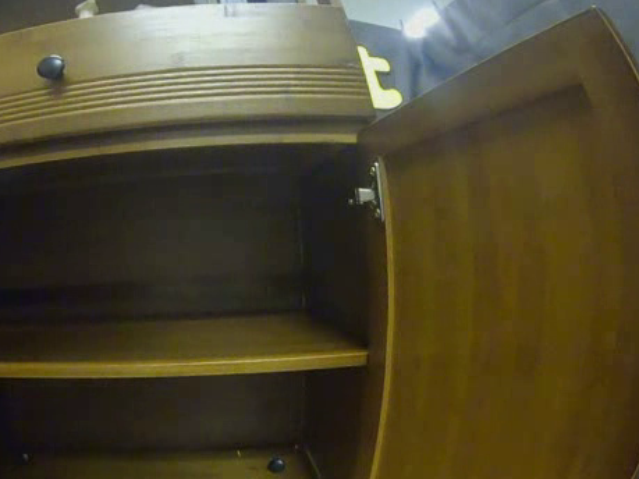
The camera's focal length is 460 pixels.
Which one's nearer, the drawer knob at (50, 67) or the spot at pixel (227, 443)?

the drawer knob at (50, 67)

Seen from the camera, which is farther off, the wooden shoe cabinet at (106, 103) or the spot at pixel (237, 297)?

the spot at pixel (237, 297)

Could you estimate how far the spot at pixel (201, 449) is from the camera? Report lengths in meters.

approximately 0.718 m

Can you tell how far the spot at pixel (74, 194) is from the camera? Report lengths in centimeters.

approximately 67.8 cm

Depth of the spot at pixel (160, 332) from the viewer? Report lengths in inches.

approximately 20.1 in

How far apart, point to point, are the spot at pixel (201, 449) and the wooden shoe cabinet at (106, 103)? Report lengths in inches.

approximately 27.1 in

